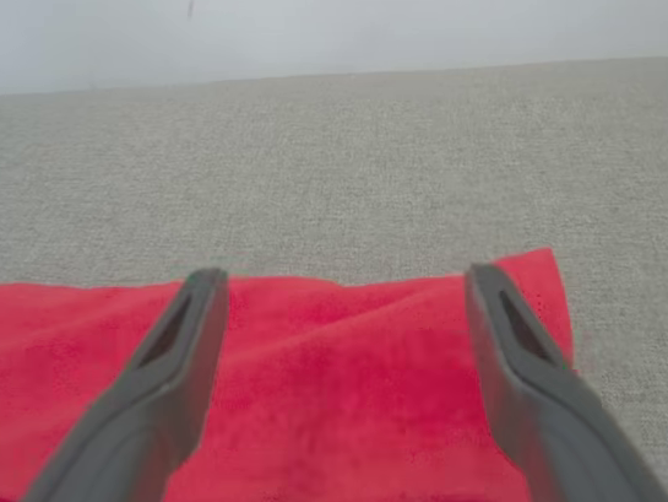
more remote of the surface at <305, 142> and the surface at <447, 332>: surface at <305, 142>
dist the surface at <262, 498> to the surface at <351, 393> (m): 0.041
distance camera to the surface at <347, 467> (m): 0.179
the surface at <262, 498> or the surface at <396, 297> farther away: surface at <396, 297>
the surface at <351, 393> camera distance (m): 0.193
